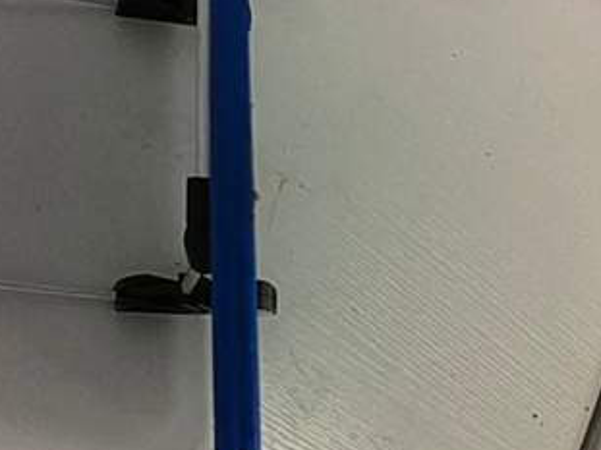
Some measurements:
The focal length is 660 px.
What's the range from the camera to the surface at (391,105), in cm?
The distance between the lens and the surface at (391,105) is 38.7 centimetres.
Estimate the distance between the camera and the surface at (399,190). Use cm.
The surface at (399,190) lies at roughly 37.2 centimetres from the camera.
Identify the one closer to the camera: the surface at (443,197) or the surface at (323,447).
When the surface at (443,197) and the surface at (323,447) are compared by distance to the camera, the closer is the surface at (323,447).
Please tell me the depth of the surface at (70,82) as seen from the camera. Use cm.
The estimated depth of the surface at (70,82) from the camera is 31.1 centimetres.
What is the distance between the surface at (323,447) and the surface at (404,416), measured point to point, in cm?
A straight line from the surface at (323,447) to the surface at (404,416) would be 4.9 centimetres long.
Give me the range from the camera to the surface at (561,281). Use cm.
The range from the camera to the surface at (561,281) is 40.5 centimetres.
